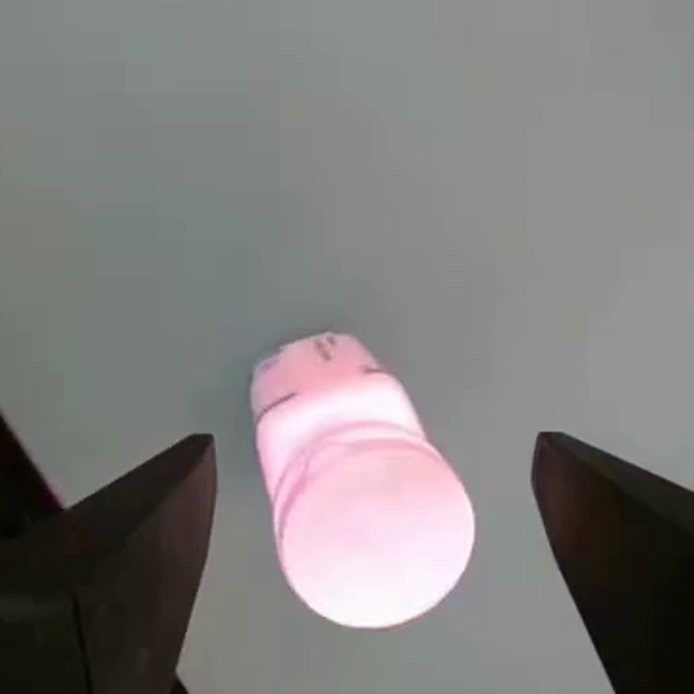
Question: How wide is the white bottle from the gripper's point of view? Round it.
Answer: Something like 4 cm.

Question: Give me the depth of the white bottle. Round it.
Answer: Roughly 13 cm from the viewpoint.

